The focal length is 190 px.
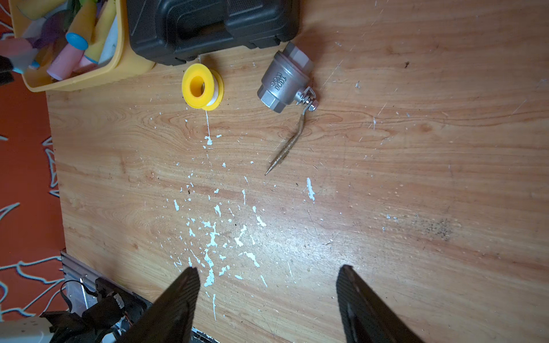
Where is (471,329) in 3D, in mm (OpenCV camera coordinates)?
(210, 156, 199)

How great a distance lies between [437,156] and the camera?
0.194 meters

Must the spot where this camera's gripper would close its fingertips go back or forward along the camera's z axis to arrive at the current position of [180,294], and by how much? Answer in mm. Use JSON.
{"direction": "back", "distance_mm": 18}

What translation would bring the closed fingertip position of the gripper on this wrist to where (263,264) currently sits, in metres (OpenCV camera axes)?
(-0.009, 0.089, 0.201)

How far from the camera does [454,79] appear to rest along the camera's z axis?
7.15 inches

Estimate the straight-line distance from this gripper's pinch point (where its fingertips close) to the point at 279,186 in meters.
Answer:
0.177

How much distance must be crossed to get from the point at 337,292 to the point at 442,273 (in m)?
0.185

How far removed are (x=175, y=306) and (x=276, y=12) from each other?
0.224 metres

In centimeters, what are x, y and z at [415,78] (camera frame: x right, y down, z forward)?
(14.9, -8.3, 19.4)

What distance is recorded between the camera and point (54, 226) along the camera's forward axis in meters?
0.597

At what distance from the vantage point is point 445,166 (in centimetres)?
19.2

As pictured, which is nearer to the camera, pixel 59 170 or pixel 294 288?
pixel 294 288

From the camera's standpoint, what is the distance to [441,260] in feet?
0.665

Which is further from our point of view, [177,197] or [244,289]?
[177,197]

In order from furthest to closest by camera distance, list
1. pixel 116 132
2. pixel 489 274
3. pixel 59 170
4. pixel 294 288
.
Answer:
pixel 59 170, pixel 116 132, pixel 294 288, pixel 489 274

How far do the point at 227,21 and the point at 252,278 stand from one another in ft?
1.074

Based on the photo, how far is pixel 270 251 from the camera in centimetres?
28.8

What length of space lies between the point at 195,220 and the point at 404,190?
31.8 cm

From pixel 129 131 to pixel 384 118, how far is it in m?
0.453

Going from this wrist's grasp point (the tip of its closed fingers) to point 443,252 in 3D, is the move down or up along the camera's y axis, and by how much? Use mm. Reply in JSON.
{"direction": "down", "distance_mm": 33}

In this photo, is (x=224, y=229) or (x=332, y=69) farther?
(x=224, y=229)

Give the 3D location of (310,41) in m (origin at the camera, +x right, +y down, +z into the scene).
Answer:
(0.051, -0.141, 0.231)

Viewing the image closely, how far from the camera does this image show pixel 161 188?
374 millimetres

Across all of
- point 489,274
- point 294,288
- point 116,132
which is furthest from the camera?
point 116,132

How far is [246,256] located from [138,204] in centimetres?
26.9

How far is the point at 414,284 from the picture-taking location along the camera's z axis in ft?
0.707

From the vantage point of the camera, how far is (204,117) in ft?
1.016
